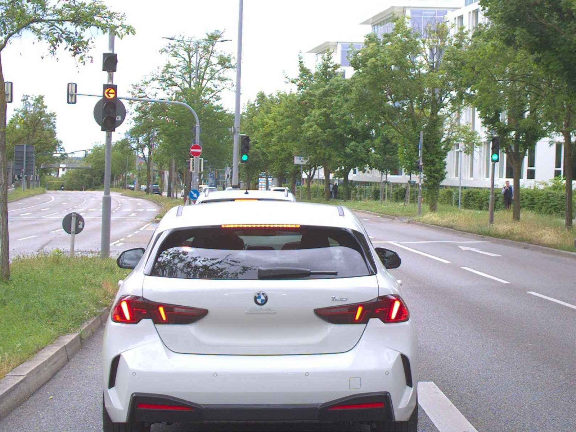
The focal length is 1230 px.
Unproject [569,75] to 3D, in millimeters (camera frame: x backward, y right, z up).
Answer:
(-34649, 7914, 3927)

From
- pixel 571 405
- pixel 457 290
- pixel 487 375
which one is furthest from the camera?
pixel 457 290

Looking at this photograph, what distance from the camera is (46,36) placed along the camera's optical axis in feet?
54.2

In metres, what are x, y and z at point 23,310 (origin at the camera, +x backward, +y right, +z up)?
(-12.82, -2.74, -0.98)

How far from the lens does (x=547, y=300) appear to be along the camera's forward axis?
18.1 meters

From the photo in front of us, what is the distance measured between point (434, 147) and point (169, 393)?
59156 mm

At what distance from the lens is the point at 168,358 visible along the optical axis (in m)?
6.52

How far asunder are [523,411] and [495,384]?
137 cm

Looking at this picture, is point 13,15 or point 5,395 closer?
point 5,395

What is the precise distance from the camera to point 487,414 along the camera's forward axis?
869 cm

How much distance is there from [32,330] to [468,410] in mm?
4373

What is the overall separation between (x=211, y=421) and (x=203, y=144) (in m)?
52.1

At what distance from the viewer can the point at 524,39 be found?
33213 millimetres

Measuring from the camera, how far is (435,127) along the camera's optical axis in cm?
6453

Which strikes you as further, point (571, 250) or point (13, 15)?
point (571, 250)

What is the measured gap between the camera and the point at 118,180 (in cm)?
2272

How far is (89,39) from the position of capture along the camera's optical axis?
15.2 metres

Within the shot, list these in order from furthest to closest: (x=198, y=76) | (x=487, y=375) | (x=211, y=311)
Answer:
(x=198, y=76)
(x=487, y=375)
(x=211, y=311)

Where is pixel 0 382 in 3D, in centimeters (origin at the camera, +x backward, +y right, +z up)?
(-900, -209, -121)

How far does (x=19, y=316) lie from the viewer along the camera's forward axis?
1245cm

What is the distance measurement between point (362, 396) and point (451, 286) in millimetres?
14246

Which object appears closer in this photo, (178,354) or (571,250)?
(178,354)

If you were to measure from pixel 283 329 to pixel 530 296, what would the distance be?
42.5 ft
